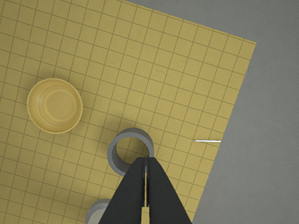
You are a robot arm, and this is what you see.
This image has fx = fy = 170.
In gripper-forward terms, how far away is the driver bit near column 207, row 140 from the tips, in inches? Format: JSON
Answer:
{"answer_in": 10.0}
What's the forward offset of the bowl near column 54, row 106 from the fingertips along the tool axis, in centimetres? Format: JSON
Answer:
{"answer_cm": 26.4}
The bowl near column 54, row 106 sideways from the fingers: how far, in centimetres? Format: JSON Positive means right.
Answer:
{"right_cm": -20.1}
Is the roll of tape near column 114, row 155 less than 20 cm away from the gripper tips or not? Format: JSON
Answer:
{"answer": false}
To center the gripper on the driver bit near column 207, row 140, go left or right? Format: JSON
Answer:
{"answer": "right"}
